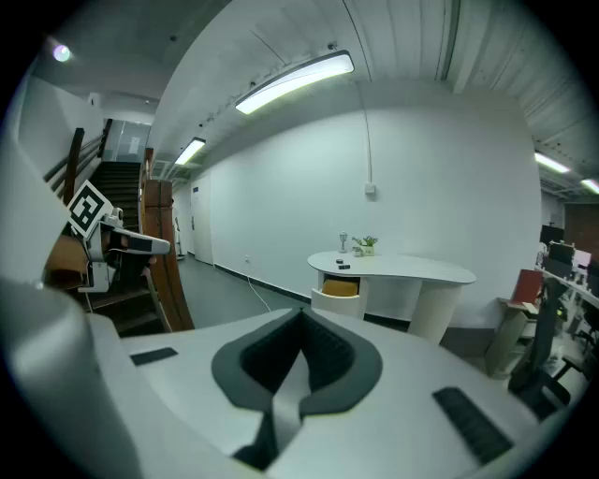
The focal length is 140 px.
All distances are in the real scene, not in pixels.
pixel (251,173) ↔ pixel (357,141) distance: 155cm
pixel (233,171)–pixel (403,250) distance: 274cm
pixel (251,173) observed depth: 199cm
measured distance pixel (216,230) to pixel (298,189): 213cm
